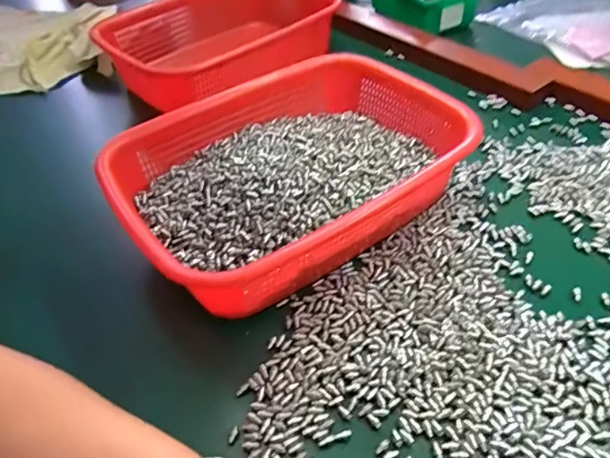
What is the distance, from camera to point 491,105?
52.7cm

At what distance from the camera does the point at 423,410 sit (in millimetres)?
288

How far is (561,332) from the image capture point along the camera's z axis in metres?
0.320

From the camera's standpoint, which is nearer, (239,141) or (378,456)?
(378,456)

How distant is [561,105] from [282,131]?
32.0 cm

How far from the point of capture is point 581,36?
0.598 metres

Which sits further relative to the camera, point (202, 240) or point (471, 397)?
point (202, 240)

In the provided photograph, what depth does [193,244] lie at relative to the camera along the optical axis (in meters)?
0.360

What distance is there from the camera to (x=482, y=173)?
44.4cm

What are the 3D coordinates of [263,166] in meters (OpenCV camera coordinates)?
(-0.035, -0.052, 0.387)

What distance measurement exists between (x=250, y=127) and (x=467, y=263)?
0.236m

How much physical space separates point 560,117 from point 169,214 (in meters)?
0.423

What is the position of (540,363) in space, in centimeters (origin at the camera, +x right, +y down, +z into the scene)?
(15.4, 8.8, 30.4)

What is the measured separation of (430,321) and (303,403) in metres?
0.107

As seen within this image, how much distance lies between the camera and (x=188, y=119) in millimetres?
420

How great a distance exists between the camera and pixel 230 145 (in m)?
0.428

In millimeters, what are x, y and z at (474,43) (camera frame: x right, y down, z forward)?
(238, -259, 653)

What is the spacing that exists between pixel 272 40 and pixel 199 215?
0.884 ft

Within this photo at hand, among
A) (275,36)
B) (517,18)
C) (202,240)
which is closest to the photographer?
(202,240)

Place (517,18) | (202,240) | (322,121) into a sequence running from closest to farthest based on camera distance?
(202,240)
(322,121)
(517,18)

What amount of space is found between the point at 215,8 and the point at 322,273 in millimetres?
482

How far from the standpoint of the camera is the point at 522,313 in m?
0.333

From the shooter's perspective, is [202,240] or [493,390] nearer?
[493,390]
